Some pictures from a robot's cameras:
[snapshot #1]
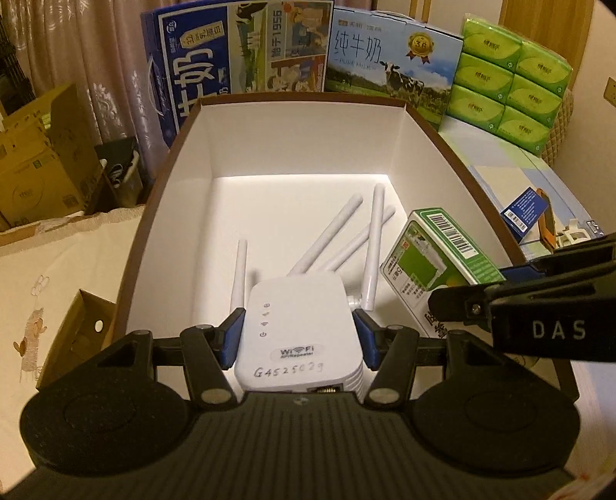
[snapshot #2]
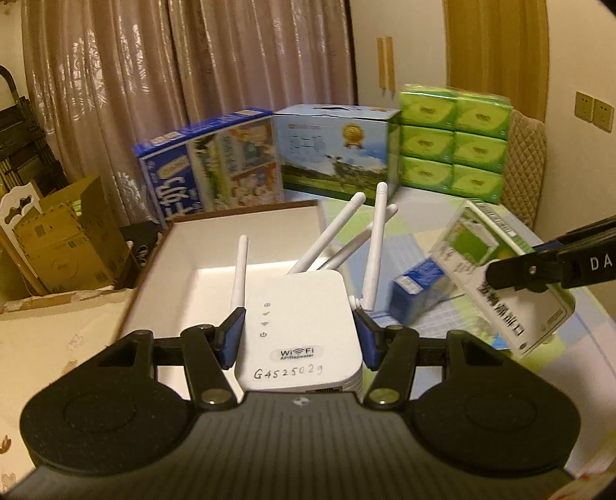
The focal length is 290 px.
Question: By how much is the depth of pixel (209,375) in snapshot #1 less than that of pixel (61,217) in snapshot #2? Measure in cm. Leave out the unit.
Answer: 69.9

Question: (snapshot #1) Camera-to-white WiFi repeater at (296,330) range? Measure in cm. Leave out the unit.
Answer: 12.3

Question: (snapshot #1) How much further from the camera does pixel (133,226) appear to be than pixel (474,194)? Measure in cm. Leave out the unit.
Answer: 46.0

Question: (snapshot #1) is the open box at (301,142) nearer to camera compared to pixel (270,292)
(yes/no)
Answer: No

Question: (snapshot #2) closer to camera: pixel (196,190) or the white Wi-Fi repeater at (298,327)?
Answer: white Wi-Fi repeater at (298,327)

